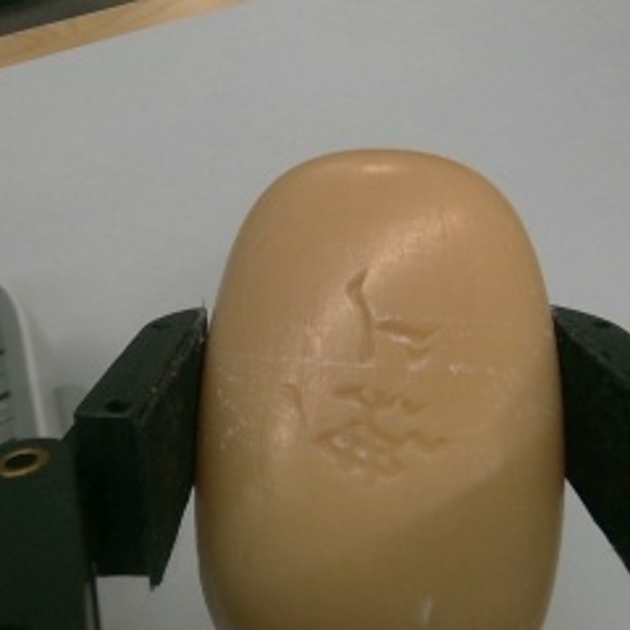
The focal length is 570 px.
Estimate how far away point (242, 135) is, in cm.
31.1
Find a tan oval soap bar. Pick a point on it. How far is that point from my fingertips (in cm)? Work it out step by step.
Where the fingertips would meet: pixel (361, 353), depth: about 11.4 cm
Tan oval soap bar: pixel (379, 463), depth: about 7.5 cm
Forward = object depth - fingertip depth = 7.5 - 11.4 = -3.9 cm
Right of the fingertips: about -0.1 cm
Down from the fingertips: about 1.2 cm
Distance = sqrt(forward^2 + right^2 + down^2) = sqrt((-3.9)^2 + (-0.1)^2 + 1.2^2) = 4.1 cm
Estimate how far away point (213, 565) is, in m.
0.079
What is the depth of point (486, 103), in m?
0.331
